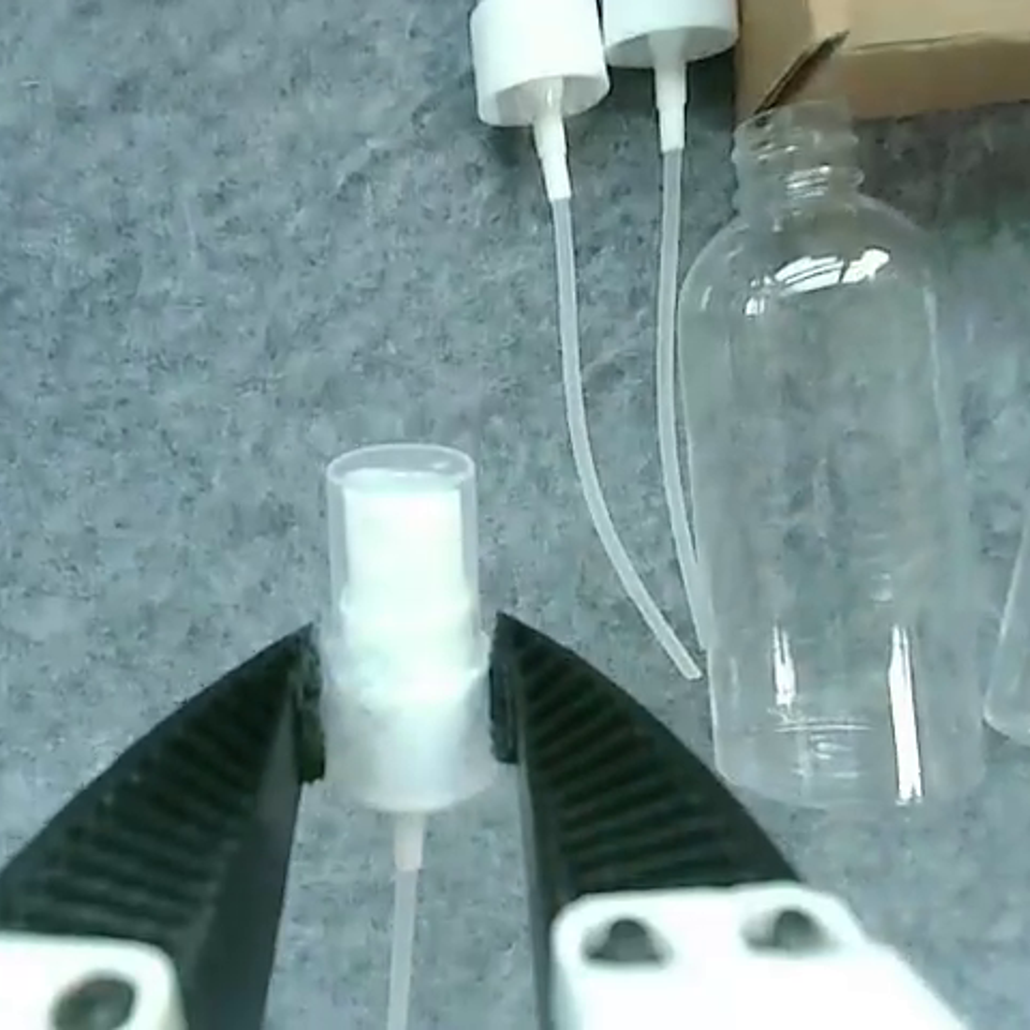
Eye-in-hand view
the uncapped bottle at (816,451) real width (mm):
49
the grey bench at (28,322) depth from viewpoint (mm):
192
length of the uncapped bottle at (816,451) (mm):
129
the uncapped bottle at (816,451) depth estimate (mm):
181
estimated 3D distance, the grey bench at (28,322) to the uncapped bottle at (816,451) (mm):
153
